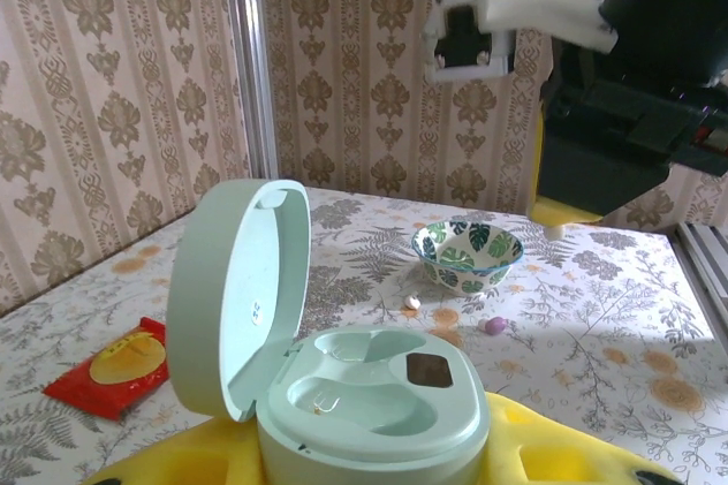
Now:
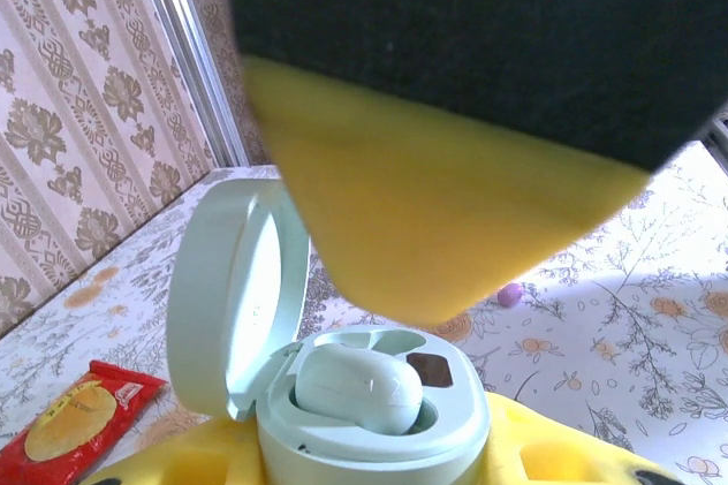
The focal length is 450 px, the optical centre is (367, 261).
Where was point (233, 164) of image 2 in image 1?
[265, 177]
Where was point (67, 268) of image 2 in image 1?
[115, 240]
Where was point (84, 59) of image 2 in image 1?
[170, 68]
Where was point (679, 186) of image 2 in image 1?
[642, 268]
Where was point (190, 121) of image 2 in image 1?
[238, 135]
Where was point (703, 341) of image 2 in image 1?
[637, 384]
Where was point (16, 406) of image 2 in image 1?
[72, 342]
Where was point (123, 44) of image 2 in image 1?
[202, 61]
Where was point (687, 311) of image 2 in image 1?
[629, 361]
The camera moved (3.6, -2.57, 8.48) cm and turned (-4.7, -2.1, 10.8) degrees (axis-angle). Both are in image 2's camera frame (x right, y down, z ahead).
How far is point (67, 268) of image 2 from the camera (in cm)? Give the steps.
Match in image 1: (115, 240)
Lens distortion: small
Corrected for the turn = (115, 240) rotated by (4.7, 2.1, -10.8) degrees = (133, 249)
Disparity in x = 133 − 67 = 66 px
Pixels from centre = 133 − 367 = -234 px
Depth = (focal length × move right − pixels from centre × move ahead) ÷ disparity = (450 × 3.6 − (-234) × 8.48) ÷ 66 = (1620 − (-1984.32)) ÷ 66 = 3604.32 ÷ 66 = 54.6 cm
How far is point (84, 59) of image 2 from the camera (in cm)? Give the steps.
Match in image 1: (170, 68)
Lens distortion: small
Corrected for the turn = (170, 68) rotated by (4.7, 2.1, -10.8) degrees = (146, 67)
Disparity in x = 146 − 84 = 62 px
Pixels from centre = 146 − 367 = -221 px
Depth = (focal length × move right − pixels from centre × move ahead) ÷ disparity = (450 × 3.6 − (-221) × 8.48) ÷ 62 = (1620 − (-1874.08)) ÷ 62 = 3494.08 ÷ 62 = 56.4 cm
